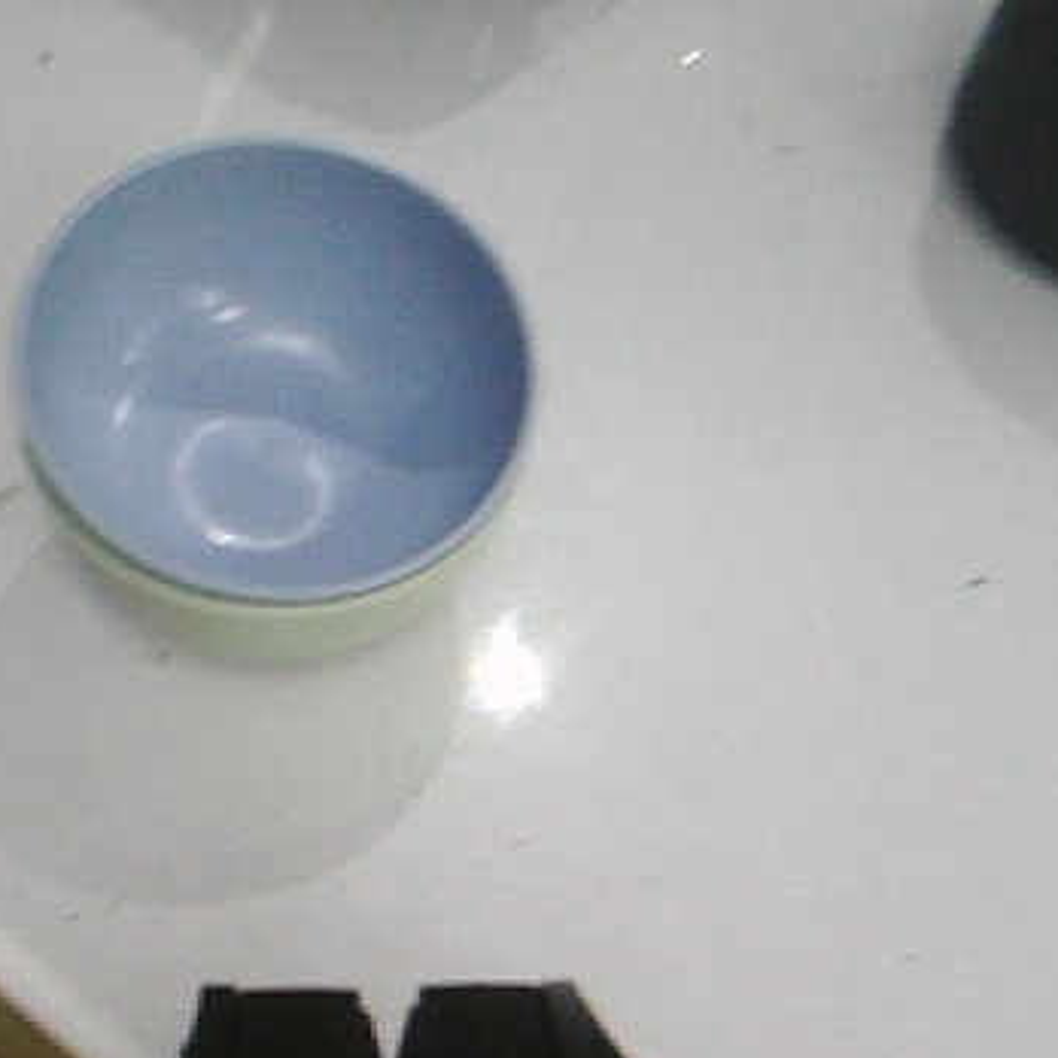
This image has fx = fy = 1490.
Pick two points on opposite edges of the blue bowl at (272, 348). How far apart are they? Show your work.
Physical span ≈ 13.2 cm
Edges: (16, 373), (527, 373)
Span in the image = 527 - 16 = 511 px
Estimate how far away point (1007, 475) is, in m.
0.47
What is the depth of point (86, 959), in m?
0.37
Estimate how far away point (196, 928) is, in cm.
37.9
